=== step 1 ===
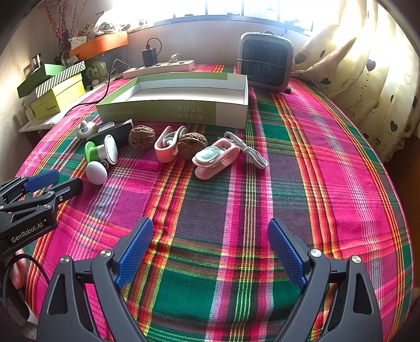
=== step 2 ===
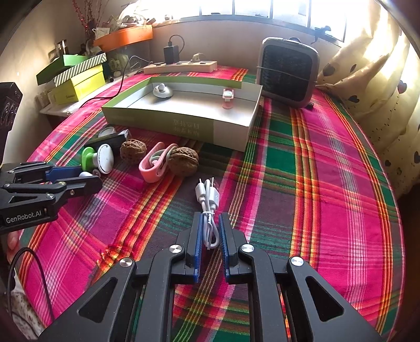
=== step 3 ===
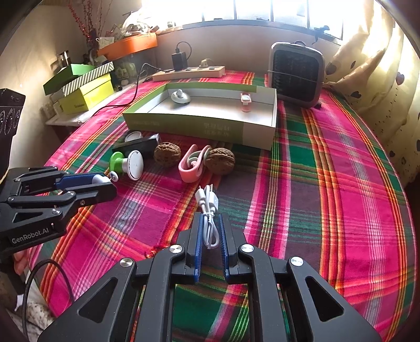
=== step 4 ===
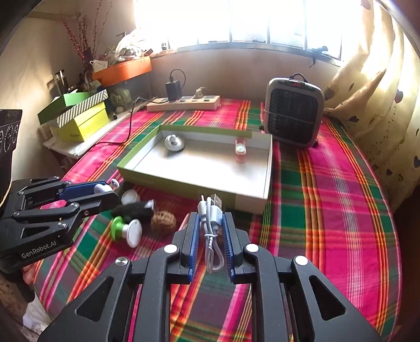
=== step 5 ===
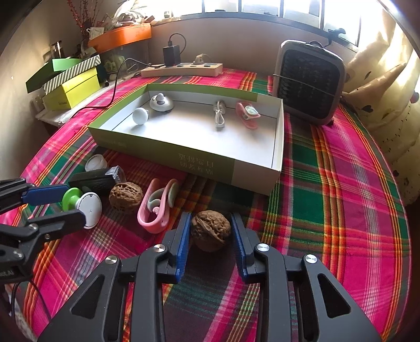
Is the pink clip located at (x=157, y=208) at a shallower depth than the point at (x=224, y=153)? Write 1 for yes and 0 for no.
1
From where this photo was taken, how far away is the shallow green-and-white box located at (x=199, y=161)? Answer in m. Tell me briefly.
About 0.138m.
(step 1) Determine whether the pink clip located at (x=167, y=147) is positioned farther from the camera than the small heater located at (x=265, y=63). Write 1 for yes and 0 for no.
0
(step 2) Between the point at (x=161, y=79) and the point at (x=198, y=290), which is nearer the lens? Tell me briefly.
Should be the point at (x=198, y=290).
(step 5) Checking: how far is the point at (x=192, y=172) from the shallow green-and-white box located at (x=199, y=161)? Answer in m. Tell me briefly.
Around 0.023m, point to point.
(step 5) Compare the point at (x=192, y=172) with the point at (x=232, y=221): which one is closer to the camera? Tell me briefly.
The point at (x=232, y=221) is closer.
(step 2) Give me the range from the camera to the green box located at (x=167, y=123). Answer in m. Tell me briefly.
The green box located at (x=167, y=123) sits about 0.190m away.
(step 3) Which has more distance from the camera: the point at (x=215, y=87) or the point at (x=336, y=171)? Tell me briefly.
The point at (x=215, y=87), I'd say.
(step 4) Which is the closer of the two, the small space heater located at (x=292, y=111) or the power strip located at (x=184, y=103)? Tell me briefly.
Looks like the small space heater.
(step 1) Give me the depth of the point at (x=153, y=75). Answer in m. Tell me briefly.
I'd estimate 0.286m.
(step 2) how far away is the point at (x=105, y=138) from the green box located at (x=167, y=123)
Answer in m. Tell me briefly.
About 0.081m apart.
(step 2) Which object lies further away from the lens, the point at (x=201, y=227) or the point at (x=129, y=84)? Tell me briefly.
That's the point at (x=129, y=84).
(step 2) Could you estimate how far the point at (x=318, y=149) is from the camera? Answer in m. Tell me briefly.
Its depth is about 0.186m.
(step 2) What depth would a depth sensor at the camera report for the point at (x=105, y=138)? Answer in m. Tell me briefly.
It's 0.164m away.
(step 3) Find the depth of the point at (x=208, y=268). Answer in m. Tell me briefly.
Roughly 0.111m.
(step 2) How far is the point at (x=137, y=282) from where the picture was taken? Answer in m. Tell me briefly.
I'd say 0.062m.
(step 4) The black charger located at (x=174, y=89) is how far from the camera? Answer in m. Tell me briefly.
That's 0.467m.
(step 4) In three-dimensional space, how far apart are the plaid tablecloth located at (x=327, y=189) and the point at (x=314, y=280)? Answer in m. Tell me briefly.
I get 0.220m.
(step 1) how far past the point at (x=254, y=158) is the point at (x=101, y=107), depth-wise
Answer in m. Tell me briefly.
Roughly 0.052m.
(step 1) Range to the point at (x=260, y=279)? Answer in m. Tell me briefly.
Its depth is about 0.089m.
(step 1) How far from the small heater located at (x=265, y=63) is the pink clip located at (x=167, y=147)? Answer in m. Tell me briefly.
roughly 0.271m
